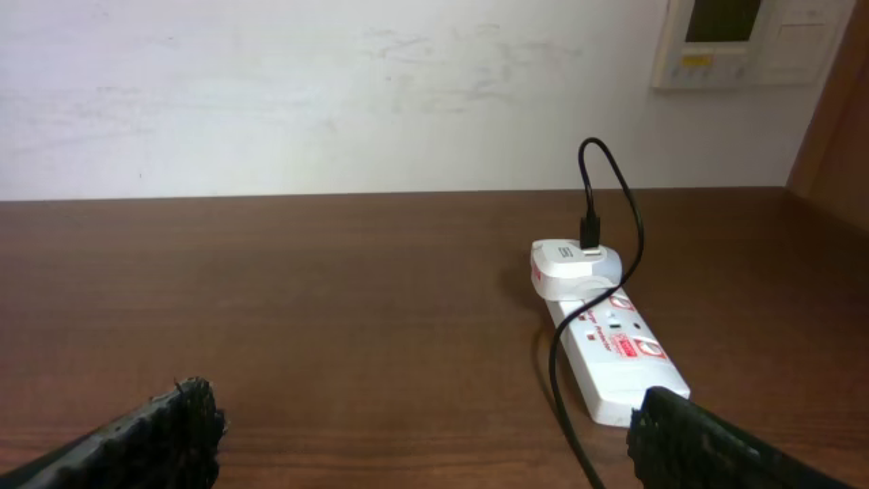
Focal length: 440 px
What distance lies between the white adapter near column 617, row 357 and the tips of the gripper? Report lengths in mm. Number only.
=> 250
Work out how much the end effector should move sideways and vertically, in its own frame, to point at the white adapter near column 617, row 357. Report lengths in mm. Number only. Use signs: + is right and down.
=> [128, 127]
